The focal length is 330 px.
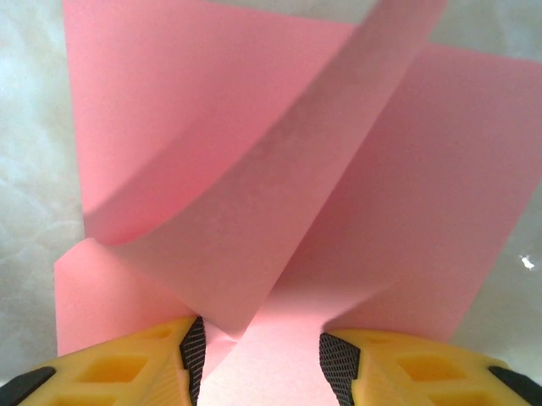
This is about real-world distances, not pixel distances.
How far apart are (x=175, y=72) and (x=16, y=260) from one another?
81 millimetres

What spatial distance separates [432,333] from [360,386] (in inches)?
0.79

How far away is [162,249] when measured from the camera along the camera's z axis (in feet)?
0.27

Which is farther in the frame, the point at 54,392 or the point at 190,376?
the point at 190,376

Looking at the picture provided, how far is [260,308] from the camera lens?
0.08 metres

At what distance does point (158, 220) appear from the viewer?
3.08 inches

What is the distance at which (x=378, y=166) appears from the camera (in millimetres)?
60

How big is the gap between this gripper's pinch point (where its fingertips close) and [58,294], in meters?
0.07

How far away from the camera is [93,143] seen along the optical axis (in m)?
0.07

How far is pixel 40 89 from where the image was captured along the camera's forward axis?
2.87 inches

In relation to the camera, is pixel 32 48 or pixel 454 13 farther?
pixel 32 48

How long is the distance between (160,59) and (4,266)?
0.09m

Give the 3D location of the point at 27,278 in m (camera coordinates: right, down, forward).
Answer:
(-0.075, 0.022, 0.102)

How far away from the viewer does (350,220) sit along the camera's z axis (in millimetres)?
66

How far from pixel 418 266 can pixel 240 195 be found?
3.9 cm

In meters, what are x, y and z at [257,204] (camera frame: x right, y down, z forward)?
(-0.003, -0.001, 0.070)

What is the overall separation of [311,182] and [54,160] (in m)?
0.06

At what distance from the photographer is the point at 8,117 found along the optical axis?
0.08 meters

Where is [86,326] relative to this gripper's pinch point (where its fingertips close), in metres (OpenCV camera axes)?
(-0.059, 0.002, 0.010)

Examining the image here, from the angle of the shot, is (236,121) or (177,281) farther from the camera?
(177,281)

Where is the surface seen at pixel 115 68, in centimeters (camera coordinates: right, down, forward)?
(-3.1, -2.7, 6.5)

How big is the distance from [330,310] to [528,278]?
0.129ft

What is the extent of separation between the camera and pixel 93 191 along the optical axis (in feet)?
0.27

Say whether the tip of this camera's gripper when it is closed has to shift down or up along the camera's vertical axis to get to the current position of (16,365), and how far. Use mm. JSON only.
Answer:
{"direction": "down", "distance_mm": 25}

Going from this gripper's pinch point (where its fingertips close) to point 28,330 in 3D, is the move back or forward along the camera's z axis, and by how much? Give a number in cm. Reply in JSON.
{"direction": "forward", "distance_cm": 2.0}
